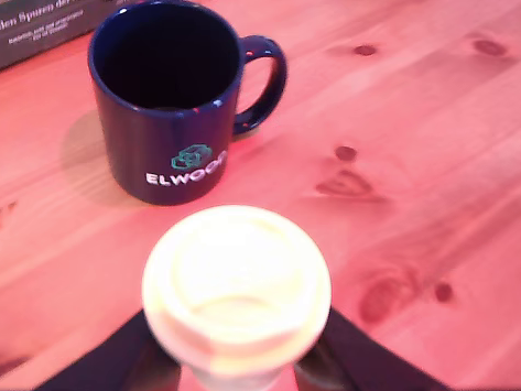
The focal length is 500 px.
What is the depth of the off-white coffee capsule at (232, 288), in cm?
9.3
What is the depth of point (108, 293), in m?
0.291
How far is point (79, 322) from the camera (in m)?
0.282
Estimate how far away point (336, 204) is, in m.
0.333
